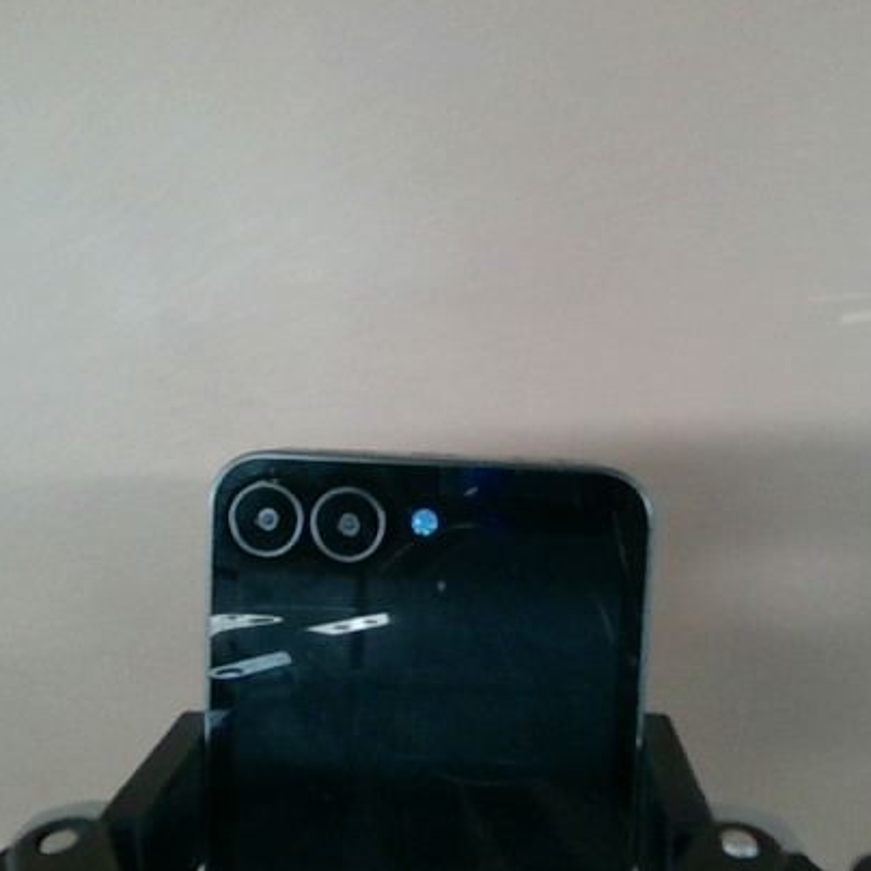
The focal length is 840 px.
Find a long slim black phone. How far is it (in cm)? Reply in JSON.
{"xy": [425, 624], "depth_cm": 14.1}
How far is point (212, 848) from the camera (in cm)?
14.1
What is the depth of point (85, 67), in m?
0.222
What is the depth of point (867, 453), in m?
0.231
